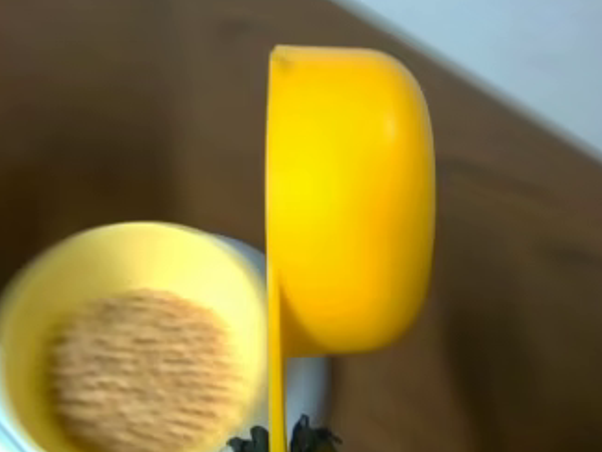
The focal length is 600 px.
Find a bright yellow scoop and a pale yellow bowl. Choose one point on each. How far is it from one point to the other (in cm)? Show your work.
Bright yellow scoop: pixel (349, 158), depth ≈ 9.7 cm
Pale yellow bowl: pixel (126, 256), depth ≈ 29.4 cm
Difference across the image ≈ 8.2 cm
Depth difference = 29.4 - 9.7 = 19.7 cm
Total distance = √(difference across the image² + depth difference²) = √(8.2² + 19.7²) = 21.3 cm
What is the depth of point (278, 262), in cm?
9.9
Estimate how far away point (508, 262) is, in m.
0.399
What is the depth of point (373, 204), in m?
0.097
